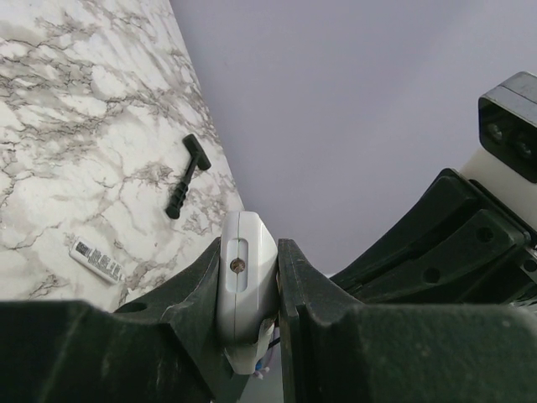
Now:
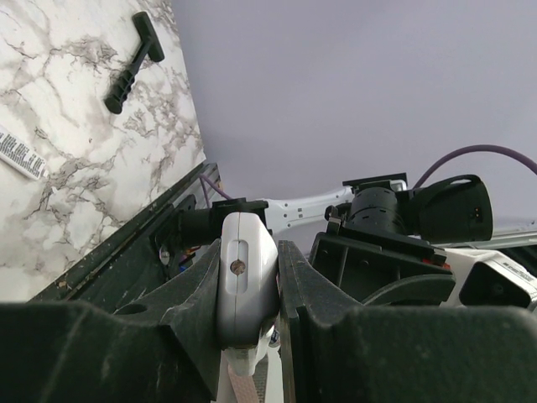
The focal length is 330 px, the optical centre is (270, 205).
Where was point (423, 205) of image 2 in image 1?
moved
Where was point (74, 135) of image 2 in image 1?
[143, 242]
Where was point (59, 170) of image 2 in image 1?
[133, 273]
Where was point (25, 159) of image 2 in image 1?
[107, 267]
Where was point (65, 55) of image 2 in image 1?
[134, 180]
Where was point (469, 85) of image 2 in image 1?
hidden
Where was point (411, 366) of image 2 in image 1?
on the gripper
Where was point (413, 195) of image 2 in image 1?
moved
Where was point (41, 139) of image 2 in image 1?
[118, 249]
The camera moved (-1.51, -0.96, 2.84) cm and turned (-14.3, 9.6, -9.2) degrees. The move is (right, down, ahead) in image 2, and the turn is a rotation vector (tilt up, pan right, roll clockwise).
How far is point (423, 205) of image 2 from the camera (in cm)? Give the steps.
Same point in image 1: it moved, so can't triangulate
Depth ≈ 30.8 cm
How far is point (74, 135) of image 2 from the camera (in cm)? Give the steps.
Same point in image 1: (143, 242)
Lens distortion: small
With the camera's turn undone = (143, 242) rotated by (14.3, -9.6, 9.2) degrees = (75, 131)
Parallax in y = 131 - 135 = -4 px, too small to triangulate
Depth ≈ 33.4 cm
